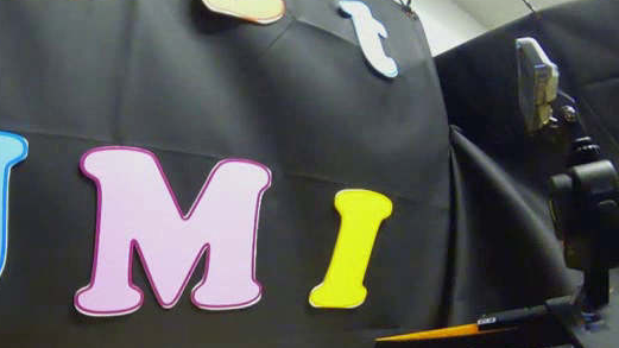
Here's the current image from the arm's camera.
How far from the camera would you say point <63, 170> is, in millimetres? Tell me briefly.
Close to 506 millimetres.
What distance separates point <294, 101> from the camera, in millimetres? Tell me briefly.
Estimated at 819 millimetres.
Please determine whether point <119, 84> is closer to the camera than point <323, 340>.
yes
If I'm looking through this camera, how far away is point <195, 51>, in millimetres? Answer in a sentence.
Its depth is about 697 millimetres.
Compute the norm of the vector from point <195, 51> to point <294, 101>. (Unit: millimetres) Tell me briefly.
Approximately 236 millimetres.
